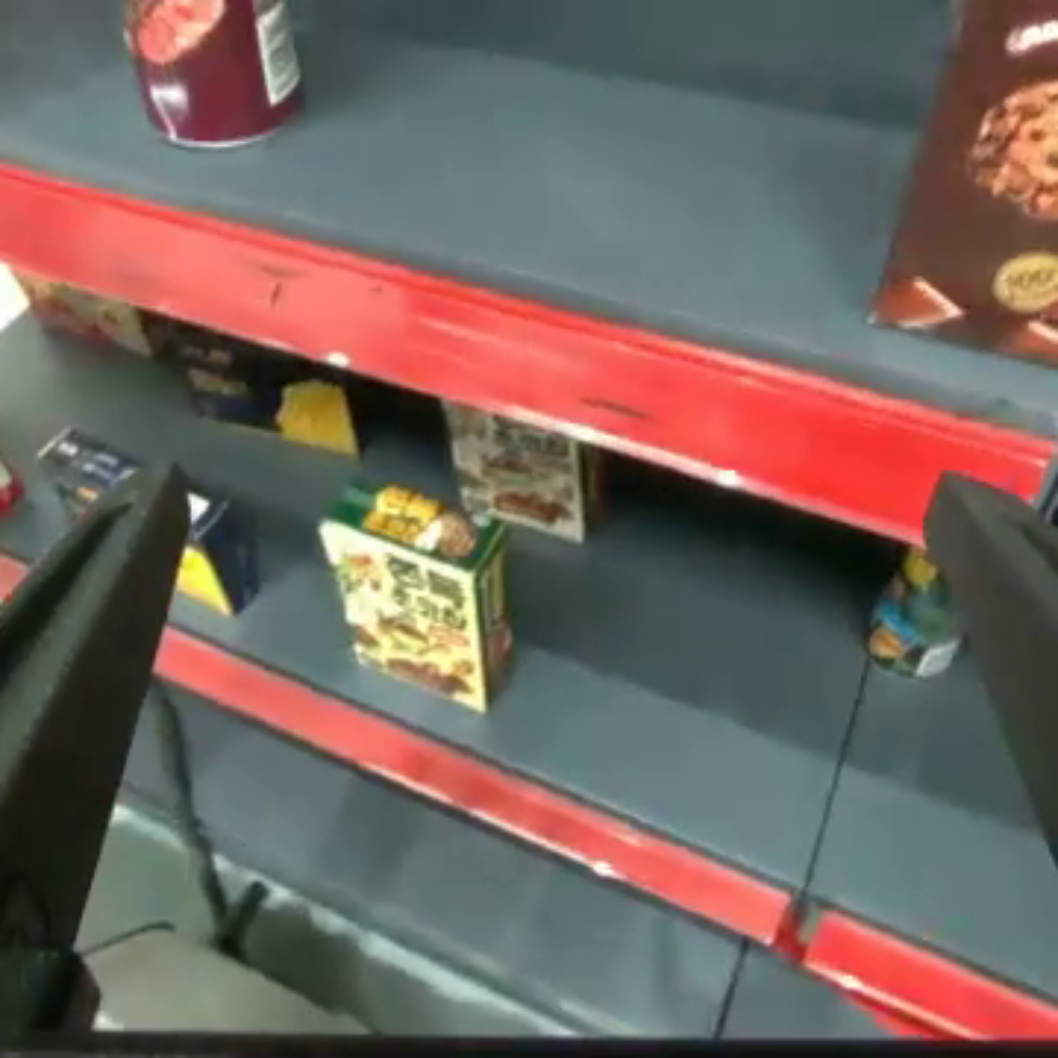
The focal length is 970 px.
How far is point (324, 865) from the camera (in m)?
0.976
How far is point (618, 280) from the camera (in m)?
0.307
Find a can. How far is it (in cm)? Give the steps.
Position in the image: (210, 45)
Edge pixels: (136, 73), (298, 73)
Size in pixels = 298 − 136 = 162 px
Actual size ≈ 5.8 cm
Distance from the camera = focal length × actual size / size in pixels = 970 × 5.8 / 162 = 34.7 cm
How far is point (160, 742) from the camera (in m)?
1.050
